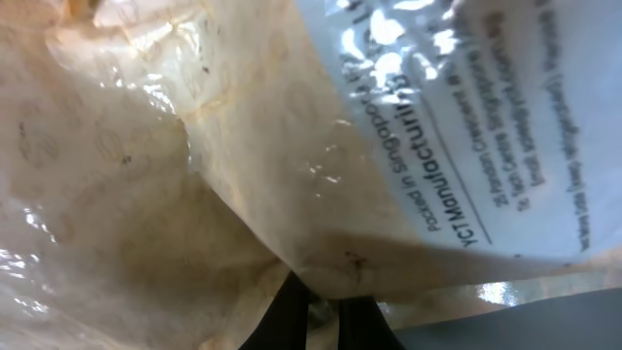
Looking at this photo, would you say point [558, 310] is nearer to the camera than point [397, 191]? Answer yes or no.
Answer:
no
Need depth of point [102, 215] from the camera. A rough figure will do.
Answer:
0.09 m
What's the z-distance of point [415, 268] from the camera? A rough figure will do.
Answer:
0.07 m
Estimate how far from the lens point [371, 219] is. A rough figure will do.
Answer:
0.07 m
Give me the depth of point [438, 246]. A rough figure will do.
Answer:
0.07 m
